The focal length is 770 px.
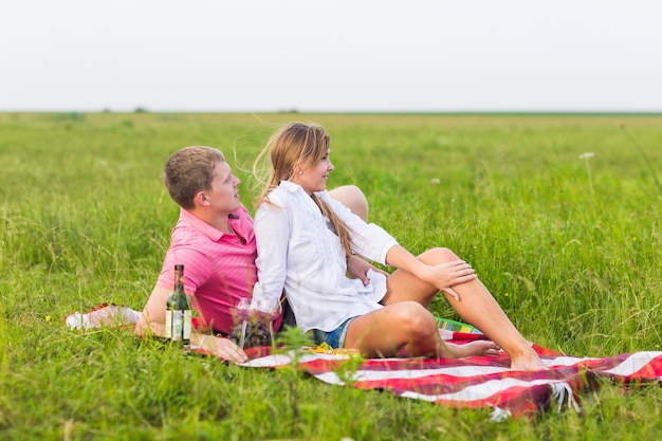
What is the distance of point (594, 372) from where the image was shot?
377cm

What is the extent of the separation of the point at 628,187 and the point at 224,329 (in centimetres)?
622

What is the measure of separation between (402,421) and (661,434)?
1.07 m

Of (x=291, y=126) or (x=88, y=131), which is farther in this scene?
(x=88, y=131)

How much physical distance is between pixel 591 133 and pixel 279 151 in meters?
34.1

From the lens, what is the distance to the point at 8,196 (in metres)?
9.32

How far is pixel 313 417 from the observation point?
307cm

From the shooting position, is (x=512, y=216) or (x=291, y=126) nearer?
(x=291, y=126)

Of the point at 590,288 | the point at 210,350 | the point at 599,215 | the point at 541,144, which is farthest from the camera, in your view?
the point at 541,144

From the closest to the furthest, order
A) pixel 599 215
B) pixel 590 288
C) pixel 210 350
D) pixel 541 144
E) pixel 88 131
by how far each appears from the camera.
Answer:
pixel 210 350, pixel 590 288, pixel 599 215, pixel 541 144, pixel 88 131

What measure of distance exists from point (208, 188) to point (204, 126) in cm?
3664

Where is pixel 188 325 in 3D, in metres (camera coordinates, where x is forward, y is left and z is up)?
(3.80, 0.70, -0.51)

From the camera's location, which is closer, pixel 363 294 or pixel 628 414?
pixel 628 414

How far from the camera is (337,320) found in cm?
415

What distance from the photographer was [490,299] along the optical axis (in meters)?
3.98

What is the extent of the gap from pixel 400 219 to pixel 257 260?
240cm

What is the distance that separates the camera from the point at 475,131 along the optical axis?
4003 cm

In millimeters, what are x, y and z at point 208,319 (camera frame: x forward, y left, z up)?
(4340, 685, -557)

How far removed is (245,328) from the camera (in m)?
4.08

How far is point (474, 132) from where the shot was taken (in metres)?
38.3

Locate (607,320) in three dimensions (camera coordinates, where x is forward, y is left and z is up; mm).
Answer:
(4746, -1696, -616)

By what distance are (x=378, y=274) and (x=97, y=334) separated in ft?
5.26

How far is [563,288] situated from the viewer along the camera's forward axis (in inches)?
204
